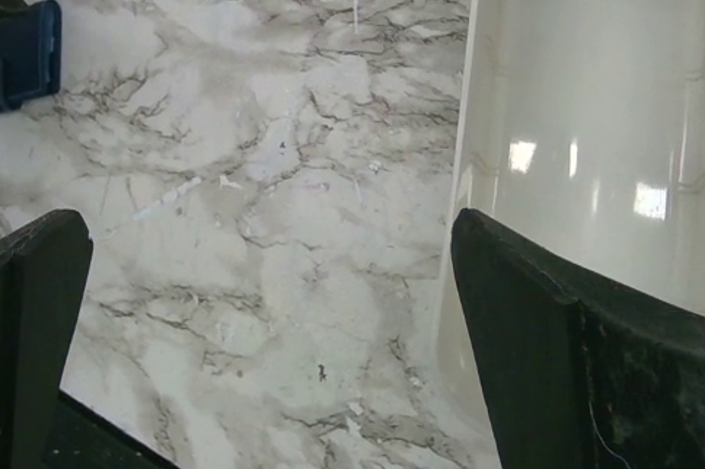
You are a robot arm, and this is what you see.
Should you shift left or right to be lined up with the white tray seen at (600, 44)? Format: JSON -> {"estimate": "right"}
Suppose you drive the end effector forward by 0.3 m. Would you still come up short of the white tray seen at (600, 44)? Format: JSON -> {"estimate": false}
